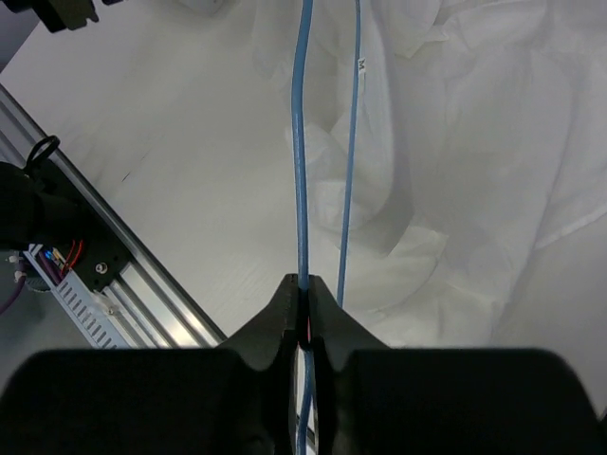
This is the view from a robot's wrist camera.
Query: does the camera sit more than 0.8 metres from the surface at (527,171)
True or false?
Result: False.
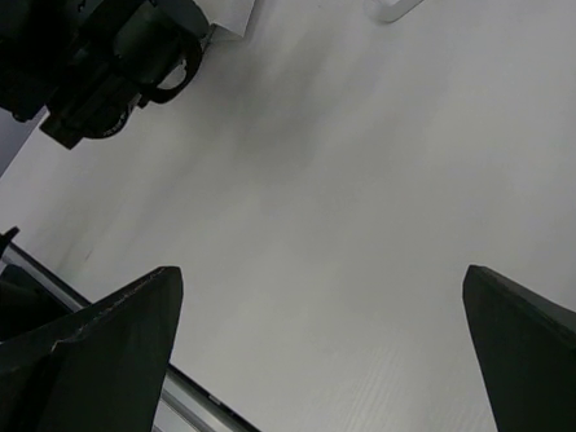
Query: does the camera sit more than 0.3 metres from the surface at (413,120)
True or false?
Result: True.
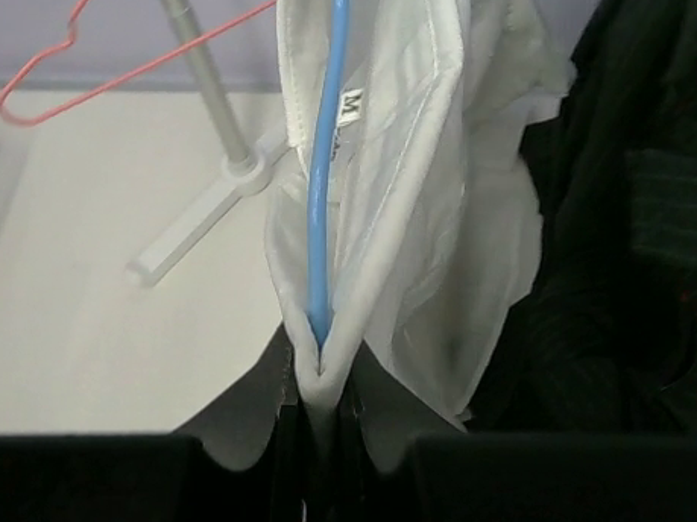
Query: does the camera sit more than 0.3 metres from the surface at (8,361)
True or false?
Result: True.
